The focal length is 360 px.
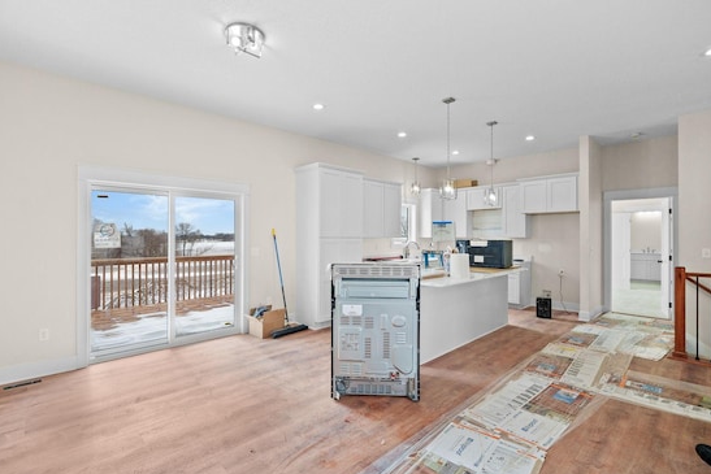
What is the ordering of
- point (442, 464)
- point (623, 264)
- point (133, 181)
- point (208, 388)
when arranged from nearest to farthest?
point (442, 464)
point (208, 388)
point (133, 181)
point (623, 264)

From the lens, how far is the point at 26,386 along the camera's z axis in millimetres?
3188

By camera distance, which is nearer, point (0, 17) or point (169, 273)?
point (0, 17)

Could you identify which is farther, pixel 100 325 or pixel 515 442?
pixel 100 325

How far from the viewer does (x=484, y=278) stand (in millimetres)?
4639

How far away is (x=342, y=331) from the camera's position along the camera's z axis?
301cm

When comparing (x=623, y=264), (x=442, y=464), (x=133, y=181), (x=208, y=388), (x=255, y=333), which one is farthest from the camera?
(x=623, y=264)

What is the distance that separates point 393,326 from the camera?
9.74 ft

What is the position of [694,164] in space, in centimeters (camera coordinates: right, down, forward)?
(422, -91, 449)

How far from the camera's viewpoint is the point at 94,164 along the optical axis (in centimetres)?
365

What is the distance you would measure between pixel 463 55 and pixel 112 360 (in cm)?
467

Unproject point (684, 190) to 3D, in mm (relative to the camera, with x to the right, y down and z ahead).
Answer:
(4158, -602, 4581)

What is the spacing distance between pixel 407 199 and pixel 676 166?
173 inches

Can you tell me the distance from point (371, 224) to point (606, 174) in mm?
4186

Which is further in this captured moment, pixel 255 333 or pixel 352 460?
pixel 255 333

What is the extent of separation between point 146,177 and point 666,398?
18.0 ft

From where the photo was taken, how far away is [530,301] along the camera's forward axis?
23.0 feet

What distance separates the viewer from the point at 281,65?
324 cm

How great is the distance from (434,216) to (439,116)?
3.46 m

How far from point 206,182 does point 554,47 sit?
3965mm

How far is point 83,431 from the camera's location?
253 centimetres

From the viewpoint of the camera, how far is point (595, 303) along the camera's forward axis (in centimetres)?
597

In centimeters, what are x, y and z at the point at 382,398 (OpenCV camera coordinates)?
(23, 135, 306)
